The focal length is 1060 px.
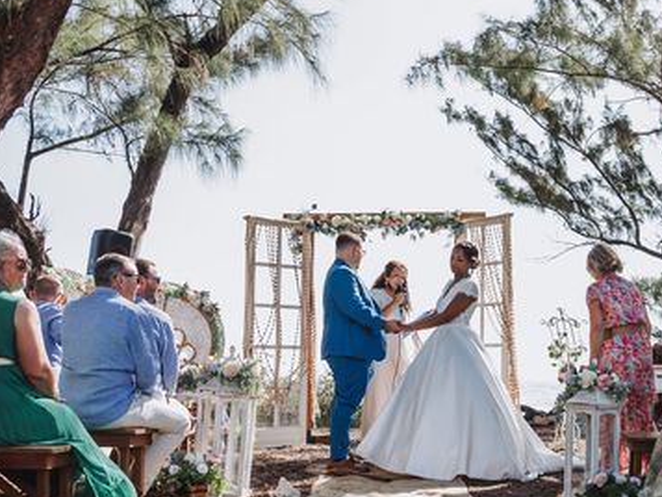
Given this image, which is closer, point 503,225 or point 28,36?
point 28,36

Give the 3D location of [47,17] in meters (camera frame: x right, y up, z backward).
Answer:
(-1.94, 1.59, -7.51)

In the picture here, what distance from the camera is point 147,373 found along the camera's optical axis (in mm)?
5557

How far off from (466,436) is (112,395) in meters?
2.53

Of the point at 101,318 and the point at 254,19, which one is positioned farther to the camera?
the point at 254,19

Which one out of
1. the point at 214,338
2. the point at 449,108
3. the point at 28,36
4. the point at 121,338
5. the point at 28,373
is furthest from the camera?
the point at 449,108

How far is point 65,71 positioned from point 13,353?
22.6 ft

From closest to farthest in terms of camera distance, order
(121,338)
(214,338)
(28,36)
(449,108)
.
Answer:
(121,338)
(28,36)
(214,338)
(449,108)

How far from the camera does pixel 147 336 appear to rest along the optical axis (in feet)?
18.3

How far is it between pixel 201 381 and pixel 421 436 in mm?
1535

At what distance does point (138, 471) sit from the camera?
5.71 m

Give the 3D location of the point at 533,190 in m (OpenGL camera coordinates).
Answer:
(2.20, 0.63, -11.45)

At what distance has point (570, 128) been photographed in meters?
11.3

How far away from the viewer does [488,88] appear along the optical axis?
1094 centimetres

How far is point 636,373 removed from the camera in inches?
243

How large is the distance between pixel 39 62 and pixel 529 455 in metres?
4.35

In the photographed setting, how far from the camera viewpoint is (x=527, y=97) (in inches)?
432

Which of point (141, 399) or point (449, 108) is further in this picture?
point (449, 108)

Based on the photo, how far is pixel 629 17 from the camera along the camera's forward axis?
421 inches

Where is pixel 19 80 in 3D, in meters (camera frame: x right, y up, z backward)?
(-2.16, 1.16, -7.60)

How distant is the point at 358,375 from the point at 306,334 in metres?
2.95

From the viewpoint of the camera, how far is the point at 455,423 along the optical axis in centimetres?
695

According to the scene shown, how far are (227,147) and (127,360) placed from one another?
6301 mm
